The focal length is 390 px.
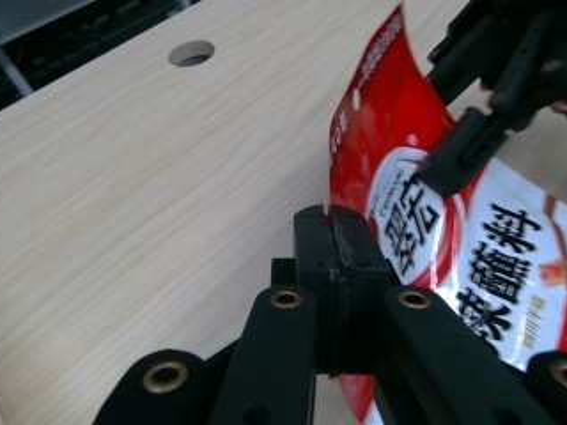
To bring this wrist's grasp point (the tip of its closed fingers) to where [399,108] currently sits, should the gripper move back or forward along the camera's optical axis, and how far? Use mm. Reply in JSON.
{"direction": "forward", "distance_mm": 64}

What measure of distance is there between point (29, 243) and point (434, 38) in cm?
39.6

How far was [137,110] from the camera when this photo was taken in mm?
357

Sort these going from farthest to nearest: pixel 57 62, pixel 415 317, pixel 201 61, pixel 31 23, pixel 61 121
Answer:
1. pixel 57 62
2. pixel 31 23
3. pixel 201 61
4. pixel 61 121
5. pixel 415 317

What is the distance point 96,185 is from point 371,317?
0.284m

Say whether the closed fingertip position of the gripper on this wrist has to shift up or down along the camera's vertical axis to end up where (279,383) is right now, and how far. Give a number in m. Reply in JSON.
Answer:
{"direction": "down", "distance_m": 0.016}

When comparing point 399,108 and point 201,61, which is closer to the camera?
point 399,108

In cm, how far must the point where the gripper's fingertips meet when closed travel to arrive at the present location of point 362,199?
6.9

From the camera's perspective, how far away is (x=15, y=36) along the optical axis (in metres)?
1.542

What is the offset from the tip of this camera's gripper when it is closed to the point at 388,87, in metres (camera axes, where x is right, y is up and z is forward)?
(0.037, 0.066, 0.067)

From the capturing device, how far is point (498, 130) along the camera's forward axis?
16.5 cm

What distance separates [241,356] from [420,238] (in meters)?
0.133

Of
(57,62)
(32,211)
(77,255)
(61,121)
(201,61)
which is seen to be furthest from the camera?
(57,62)

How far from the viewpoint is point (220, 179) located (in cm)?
29.6

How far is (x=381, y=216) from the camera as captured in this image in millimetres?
172

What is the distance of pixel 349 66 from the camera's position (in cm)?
36.0

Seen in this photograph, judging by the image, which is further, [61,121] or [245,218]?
[61,121]

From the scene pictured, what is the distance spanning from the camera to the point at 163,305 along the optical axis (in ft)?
0.788

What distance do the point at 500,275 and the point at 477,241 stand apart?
0.018 m

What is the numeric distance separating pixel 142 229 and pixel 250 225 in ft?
0.257

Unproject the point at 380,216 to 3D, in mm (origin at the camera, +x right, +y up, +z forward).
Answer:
(44, -2, 172)

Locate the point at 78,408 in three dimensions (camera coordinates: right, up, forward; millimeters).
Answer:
(-111, -106, 210)

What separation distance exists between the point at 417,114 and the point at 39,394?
0.251 metres

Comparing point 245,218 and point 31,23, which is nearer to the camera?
point 245,218

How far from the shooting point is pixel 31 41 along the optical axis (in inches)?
71.11

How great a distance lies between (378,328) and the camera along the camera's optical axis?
0.078m

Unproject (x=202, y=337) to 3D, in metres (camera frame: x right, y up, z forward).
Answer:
(-0.047, -0.073, 0.225)
